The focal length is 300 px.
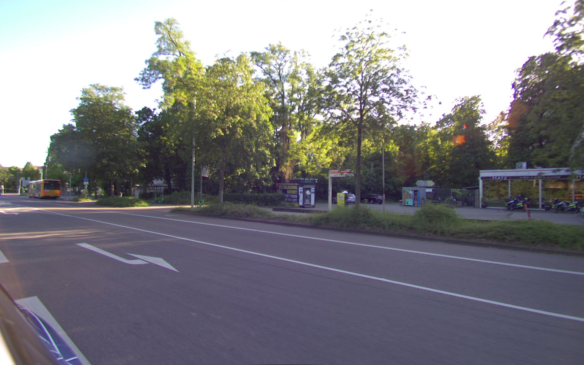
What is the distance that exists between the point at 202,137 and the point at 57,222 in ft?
33.3

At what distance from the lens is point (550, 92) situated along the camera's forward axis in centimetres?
843

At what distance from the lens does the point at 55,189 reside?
52194mm

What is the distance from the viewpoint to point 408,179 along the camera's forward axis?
57414 mm

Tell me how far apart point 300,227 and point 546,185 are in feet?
97.8

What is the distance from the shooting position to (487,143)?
46.6 metres

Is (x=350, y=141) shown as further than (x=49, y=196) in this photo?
No

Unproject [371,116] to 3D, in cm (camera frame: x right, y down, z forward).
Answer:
(345, -259, 1241)

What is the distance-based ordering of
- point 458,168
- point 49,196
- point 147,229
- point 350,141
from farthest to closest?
point 49,196, point 458,168, point 350,141, point 147,229

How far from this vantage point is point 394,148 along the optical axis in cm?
1378

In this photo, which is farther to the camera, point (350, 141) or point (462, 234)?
point (350, 141)

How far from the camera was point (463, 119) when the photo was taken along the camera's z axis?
48490mm

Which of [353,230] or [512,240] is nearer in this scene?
[512,240]

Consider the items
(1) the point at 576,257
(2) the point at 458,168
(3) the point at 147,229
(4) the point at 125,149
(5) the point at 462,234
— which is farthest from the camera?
(2) the point at 458,168

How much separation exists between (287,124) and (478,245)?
43.7 m

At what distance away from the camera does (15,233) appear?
10.5 metres

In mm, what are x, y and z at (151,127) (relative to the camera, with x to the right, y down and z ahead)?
(-17660, -6809, 39313)

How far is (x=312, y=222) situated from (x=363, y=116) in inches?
209

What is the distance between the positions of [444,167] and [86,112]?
56.0m

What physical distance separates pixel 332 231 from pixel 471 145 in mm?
42771

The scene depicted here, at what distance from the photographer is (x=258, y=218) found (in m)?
17.5

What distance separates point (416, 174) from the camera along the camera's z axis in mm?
59065

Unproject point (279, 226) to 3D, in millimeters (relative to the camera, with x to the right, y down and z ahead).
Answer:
(-400, 2142, 15000)
